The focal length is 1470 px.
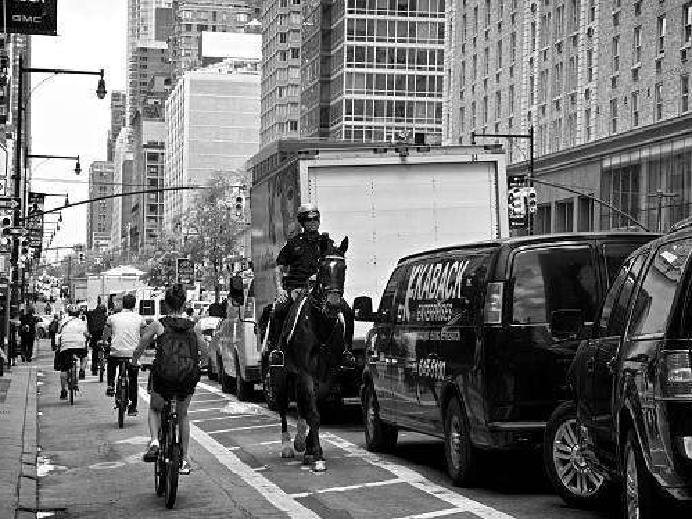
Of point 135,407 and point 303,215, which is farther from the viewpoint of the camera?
point 135,407

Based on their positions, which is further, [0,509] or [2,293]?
[2,293]

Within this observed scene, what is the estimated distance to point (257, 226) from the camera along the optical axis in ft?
81.4

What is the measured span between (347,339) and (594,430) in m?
5.57

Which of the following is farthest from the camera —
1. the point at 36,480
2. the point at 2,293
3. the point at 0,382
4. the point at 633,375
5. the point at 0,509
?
the point at 2,293

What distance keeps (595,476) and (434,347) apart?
2.83 m

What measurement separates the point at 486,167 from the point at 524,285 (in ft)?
25.5

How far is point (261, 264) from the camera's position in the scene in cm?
2432

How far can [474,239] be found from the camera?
1991cm

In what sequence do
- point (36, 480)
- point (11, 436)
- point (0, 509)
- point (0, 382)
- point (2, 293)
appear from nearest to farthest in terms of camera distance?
point (0, 509), point (36, 480), point (11, 436), point (0, 382), point (2, 293)

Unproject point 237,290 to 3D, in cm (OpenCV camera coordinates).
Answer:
(-160, 46, 2186)

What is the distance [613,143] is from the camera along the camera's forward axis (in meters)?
68.6

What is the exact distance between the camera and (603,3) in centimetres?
7222

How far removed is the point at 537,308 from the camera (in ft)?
40.8

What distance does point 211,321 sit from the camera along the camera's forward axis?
131ft

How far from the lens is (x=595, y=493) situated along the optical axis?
11401 millimetres

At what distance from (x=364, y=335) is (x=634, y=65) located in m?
50.7

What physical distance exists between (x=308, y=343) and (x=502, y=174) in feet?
19.4

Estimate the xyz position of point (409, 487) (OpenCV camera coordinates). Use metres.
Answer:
(0.57, 2.03, 13.13)

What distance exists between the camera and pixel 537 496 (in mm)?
12489

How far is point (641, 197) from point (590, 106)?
7851 millimetres

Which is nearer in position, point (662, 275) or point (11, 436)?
point (662, 275)

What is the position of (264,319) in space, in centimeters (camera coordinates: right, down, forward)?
(-102, 75, 1837)
